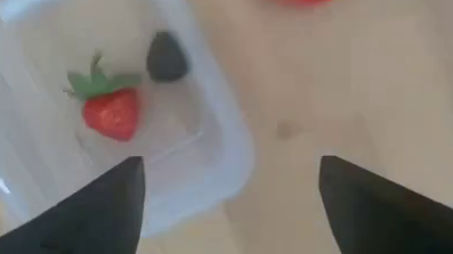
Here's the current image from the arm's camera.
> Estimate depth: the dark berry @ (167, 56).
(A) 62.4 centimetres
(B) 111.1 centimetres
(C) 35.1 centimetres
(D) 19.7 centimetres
D
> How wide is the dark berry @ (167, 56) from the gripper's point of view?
2.1 centimetres
